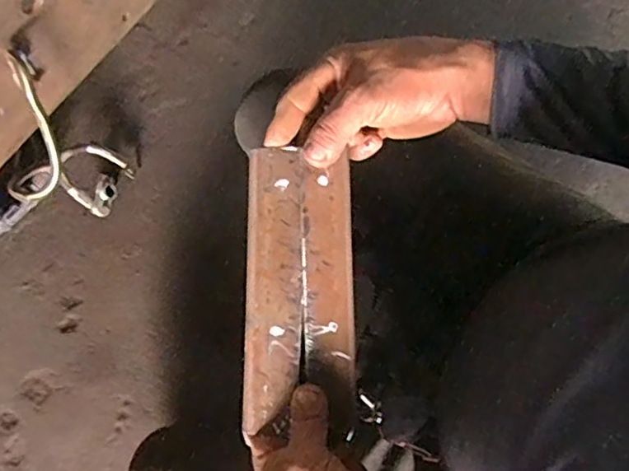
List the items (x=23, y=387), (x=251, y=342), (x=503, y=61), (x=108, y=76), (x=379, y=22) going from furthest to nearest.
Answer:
(x=379, y=22) → (x=108, y=76) → (x=23, y=387) → (x=251, y=342) → (x=503, y=61)

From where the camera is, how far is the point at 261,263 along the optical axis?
1.444 ft

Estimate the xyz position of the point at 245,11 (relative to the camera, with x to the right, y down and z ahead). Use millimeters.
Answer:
(-107, -347, 911)

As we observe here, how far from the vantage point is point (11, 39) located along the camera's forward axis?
0.492 metres

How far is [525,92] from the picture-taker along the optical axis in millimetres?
398

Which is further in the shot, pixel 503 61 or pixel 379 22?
pixel 379 22

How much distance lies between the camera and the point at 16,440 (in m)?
0.746

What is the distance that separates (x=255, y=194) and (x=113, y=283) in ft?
1.395

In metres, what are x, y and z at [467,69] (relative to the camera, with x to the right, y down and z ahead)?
(0.102, -0.110, 0.392)

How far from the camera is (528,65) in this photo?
390 millimetres

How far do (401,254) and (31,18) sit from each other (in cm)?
38.3

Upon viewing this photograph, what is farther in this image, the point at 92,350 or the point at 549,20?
the point at 549,20

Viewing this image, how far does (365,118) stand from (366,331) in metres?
0.228

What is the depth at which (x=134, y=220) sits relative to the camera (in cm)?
80.7

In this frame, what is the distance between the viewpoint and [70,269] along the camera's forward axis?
795 mm

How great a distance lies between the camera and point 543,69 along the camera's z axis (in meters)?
0.391

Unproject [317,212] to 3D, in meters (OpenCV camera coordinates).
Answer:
(0.002, -0.017, 0.433)

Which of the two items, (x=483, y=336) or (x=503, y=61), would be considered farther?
(x=483, y=336)

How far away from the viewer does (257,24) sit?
91.7cm

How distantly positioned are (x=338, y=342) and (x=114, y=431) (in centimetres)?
43.9

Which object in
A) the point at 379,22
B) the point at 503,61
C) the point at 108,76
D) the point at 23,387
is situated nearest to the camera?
the point at 503,61

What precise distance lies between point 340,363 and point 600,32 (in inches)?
29.60

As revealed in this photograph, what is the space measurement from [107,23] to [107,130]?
0.867 ft
